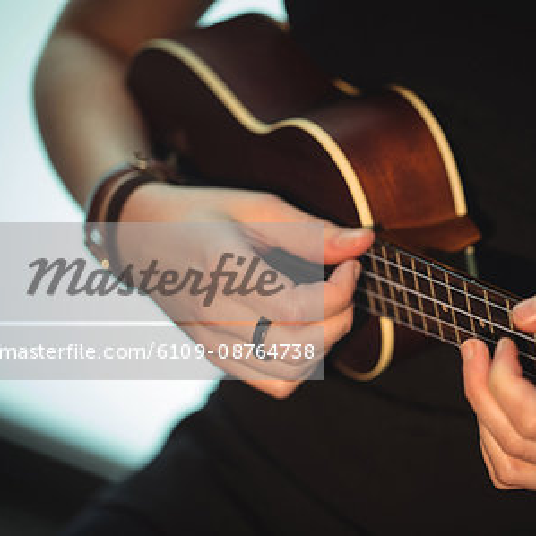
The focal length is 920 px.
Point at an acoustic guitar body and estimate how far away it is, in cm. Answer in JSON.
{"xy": [303, 147], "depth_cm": 56.5}
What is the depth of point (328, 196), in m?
0.561
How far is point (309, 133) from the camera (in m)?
0.558
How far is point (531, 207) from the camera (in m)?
0.542
